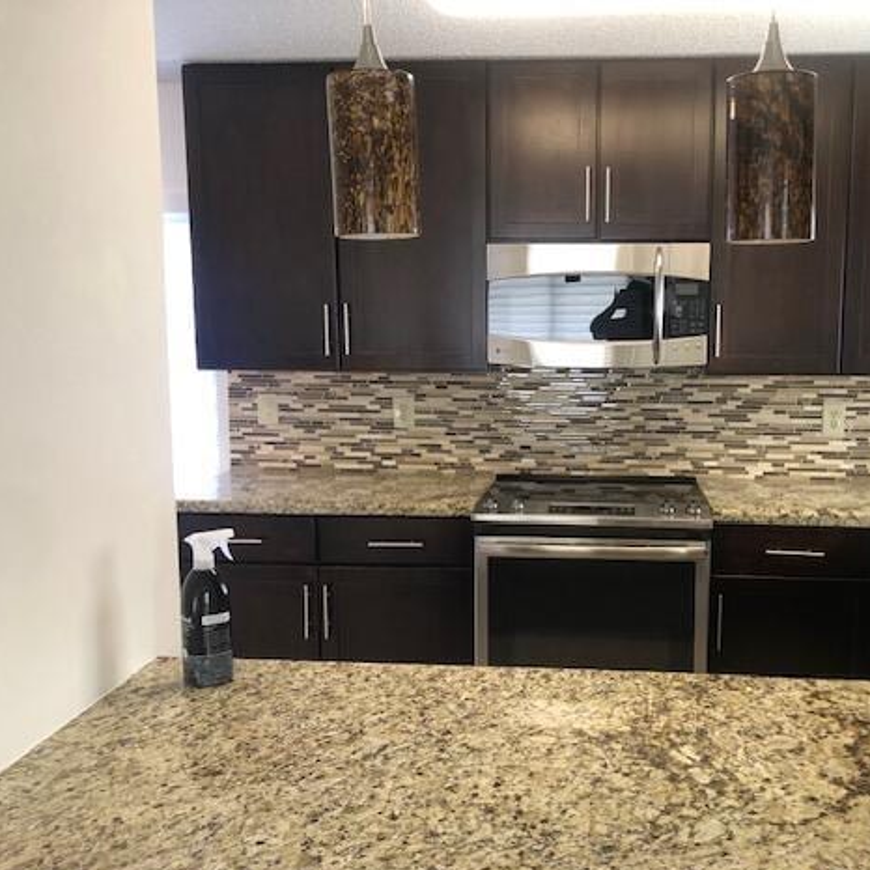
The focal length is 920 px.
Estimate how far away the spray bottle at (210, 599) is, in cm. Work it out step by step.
Edges: (209, 530), (207, 687)
Physical span ≈ 22.5 cm
Span in the image = sqrt((209 - 207)^2 + (687 - 530)^2) = 157 px
Depth = focal length * physical span / span in the image = 920 * 22.5 / 157 = 131.8 cm
